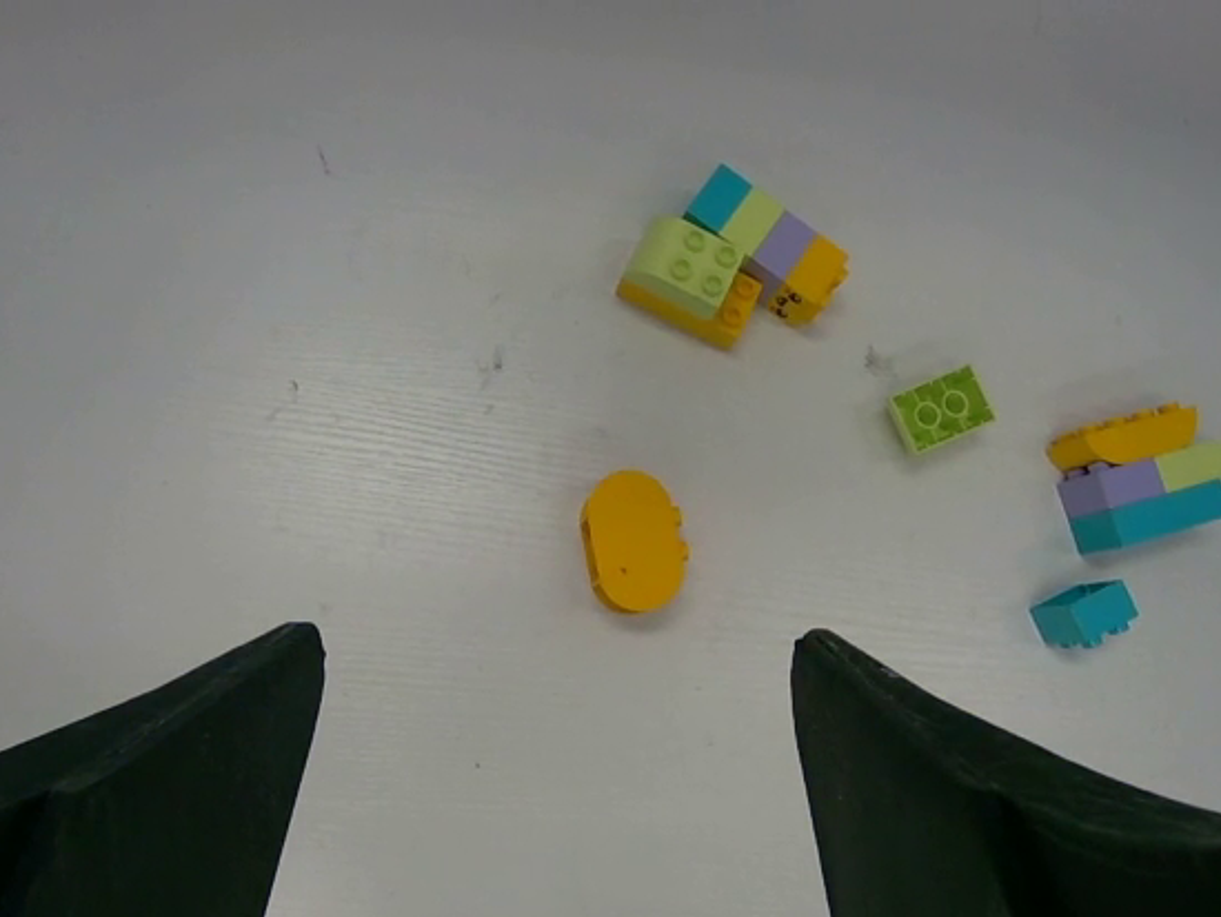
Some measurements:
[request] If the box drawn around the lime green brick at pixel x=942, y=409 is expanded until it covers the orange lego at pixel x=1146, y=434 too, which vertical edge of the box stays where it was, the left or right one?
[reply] left
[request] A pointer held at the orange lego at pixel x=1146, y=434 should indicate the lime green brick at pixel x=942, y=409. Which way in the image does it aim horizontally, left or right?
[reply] left
